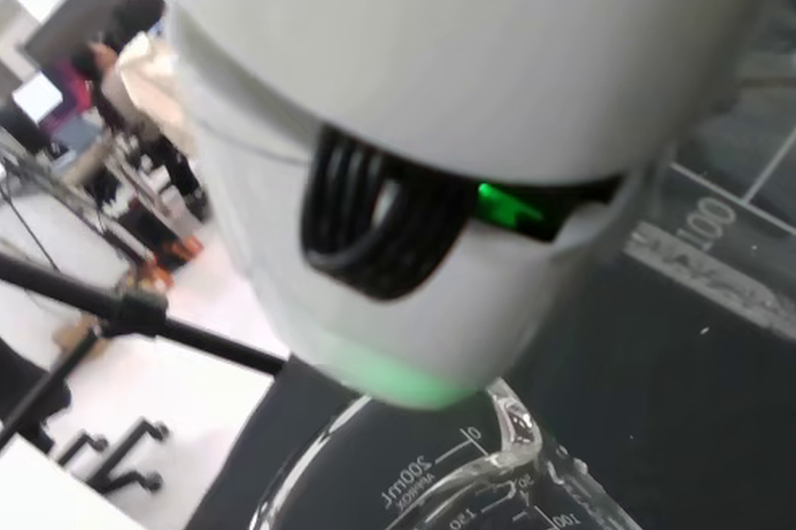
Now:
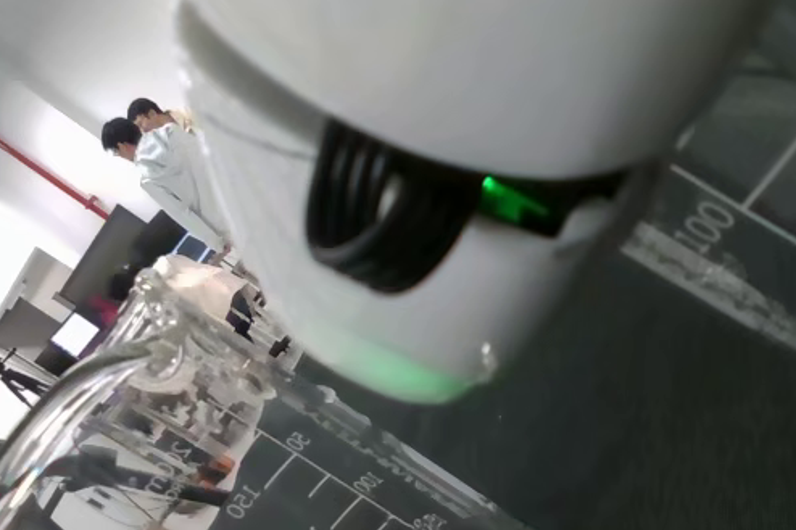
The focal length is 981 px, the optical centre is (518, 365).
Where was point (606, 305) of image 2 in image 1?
[751, 365]
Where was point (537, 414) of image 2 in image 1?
[673, 451]
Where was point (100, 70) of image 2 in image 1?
out of view
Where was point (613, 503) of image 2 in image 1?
out of view
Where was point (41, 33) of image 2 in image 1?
out of view
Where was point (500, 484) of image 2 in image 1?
[634, 507]
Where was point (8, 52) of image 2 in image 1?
out of view
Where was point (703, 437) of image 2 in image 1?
out of view
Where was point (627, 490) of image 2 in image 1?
out of view
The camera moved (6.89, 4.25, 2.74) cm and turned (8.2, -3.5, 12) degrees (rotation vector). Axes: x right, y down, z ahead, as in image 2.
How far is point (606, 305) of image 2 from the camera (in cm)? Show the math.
Same point in image 1: (751, 365)
Lens distortion: small
Corrected for the turn = (751, 365) rotated by (-8.2, 3.5, -12) degrees = (826, 450)
Shift in x = 826 - 606 = 220 px
Pixels from centre = 826 - 518 = 308 px
Depth = (focal length × move right - pixels from centre × move ahead) / shift = (981 × 6.89 - 308 × 2.74) / 220 = (6759.09 - 843.92) / 220 = 5915.17 / 220 = 26.9 cm
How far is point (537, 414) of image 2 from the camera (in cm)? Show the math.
Same point in image 1: (673, 451)
Lens distortion: small
Corrected for the turn = (673, 451) rotated by (-8.2, 3.5, -12) degrees = (769, 554)
Shift in x = 769 - 537 = 232 px
Pixels from centre = 769 - 518 = 251 px
Depth = (focal length × move right - pixels from centre × move ahead) / shift = (981 × 6.89 - 251 × 2.74) / 232 = (6759.09 - 687.74) / 232 = 6071.35 / 232 = 26.2 cm
